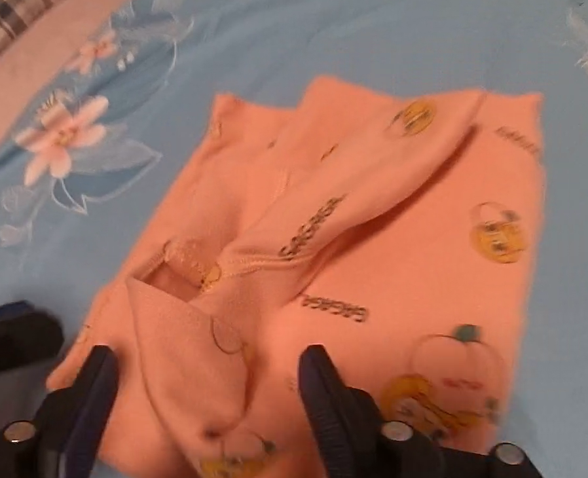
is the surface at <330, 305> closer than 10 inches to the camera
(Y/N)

Y

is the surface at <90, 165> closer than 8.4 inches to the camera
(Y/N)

N

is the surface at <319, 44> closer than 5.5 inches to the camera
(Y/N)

N

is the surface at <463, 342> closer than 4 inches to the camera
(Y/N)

N

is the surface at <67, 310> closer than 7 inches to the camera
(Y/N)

N

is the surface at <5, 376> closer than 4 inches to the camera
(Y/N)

N

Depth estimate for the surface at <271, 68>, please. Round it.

12 inches

